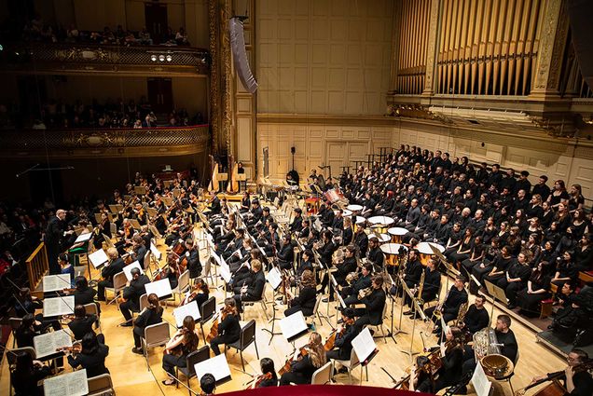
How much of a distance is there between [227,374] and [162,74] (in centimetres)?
1450

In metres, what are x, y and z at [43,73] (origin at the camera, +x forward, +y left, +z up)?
(15.77, 9.35, 4.61)

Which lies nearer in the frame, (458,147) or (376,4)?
(458,147)

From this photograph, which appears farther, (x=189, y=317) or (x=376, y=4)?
(x=376, y=4)

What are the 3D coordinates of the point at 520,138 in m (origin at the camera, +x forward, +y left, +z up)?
(12.24, -6.43, 1.71)

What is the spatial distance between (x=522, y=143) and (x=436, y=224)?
150 inches

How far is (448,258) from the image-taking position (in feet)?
33.3

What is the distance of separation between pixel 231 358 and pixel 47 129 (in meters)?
12.8

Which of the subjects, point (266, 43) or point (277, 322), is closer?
point (277, 322)

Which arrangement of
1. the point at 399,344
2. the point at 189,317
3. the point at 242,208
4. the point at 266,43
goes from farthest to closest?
the point at 266,43 > the point at 242,208 > the point at 399,344 > the point at 189,317

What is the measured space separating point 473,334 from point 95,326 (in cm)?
687

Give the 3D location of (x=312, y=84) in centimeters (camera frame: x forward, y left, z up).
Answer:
(1908, -73, 508)

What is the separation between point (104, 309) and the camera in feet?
29.9

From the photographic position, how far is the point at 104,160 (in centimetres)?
1933

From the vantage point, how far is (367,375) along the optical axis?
22.3ft

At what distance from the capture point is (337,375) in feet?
22.4

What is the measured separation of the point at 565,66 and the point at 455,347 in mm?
7981

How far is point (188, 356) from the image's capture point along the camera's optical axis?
229 inches

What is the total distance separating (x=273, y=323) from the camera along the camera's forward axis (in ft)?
26.7

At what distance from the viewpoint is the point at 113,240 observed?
41.3 ft

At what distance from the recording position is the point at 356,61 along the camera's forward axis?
18984mm

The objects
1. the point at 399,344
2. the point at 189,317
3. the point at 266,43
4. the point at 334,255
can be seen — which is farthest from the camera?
the point at 266,43

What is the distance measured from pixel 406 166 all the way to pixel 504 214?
6.03m
